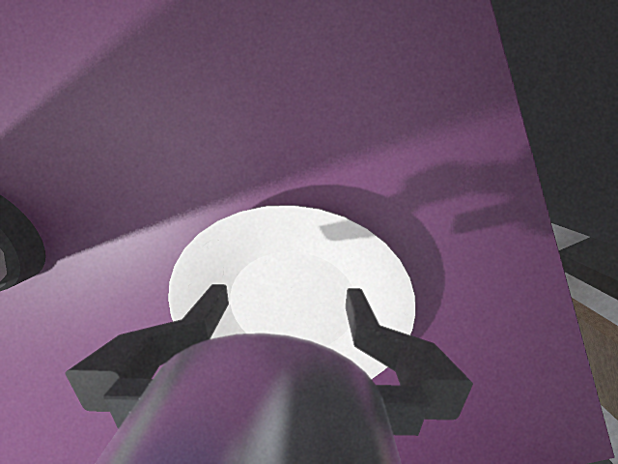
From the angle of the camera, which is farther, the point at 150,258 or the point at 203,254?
the point at 150,258

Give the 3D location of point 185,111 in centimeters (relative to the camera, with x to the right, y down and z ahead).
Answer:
(-7.8, -7.6, 13.6)

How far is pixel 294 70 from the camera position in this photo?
0.125 meters

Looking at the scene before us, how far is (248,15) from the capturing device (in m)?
0.116

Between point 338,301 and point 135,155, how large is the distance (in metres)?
0.186

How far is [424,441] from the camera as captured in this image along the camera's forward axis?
0.894 feet

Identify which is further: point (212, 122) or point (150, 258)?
point (150, 258)

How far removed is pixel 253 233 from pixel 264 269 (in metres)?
0.038

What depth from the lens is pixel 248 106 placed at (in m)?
0.133

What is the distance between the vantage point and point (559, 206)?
21.05 inches

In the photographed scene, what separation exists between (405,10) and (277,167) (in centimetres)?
10.8

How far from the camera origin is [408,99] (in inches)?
5.07

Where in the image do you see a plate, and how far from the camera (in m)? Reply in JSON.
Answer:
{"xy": [294, 276], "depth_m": 0.177}

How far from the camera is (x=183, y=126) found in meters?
0.139

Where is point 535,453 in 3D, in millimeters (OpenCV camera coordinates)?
(290, 284, 275)

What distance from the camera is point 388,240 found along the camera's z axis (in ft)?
0.543

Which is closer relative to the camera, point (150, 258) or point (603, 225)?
point (150, 258)

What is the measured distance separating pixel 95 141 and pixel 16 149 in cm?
5.8
